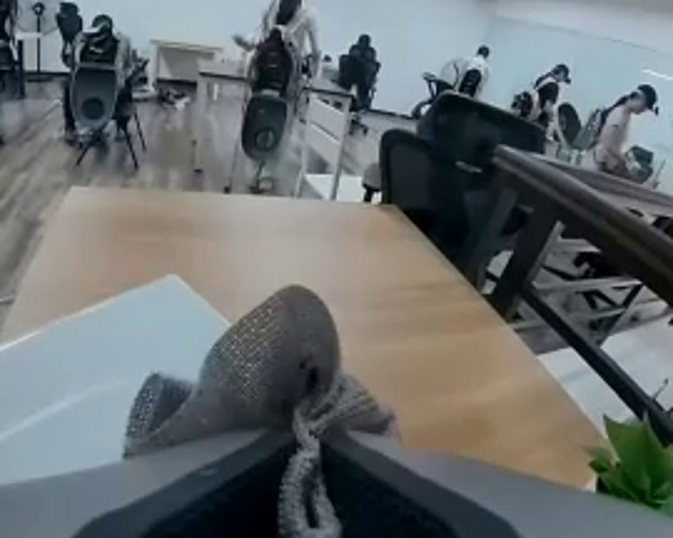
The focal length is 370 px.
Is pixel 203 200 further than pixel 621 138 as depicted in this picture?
No

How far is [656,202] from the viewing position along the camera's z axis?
114.8cm

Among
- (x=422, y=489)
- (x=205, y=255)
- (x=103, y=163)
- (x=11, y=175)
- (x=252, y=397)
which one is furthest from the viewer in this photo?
(x=103, y=163)

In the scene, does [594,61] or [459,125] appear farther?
[594,61]

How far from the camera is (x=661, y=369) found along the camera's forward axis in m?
2.015

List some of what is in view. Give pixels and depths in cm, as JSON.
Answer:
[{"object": "grey cloth", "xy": [260, 372], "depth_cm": 11.6}]

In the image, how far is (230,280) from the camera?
599 millimetres

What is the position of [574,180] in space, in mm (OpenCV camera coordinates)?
(490, -176, 693)

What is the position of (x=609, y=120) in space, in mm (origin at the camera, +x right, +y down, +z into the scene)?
(2203, -1157, 2534)

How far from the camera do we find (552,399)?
553 millimetres

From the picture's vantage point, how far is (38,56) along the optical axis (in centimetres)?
386.1

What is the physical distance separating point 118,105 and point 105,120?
0.730 ft

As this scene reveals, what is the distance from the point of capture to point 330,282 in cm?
66.3

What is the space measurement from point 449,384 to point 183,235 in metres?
0.522

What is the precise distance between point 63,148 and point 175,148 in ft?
3.116

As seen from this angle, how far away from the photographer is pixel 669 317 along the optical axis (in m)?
2.349

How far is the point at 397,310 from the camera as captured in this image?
648 millimetres

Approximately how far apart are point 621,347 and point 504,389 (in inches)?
77.22
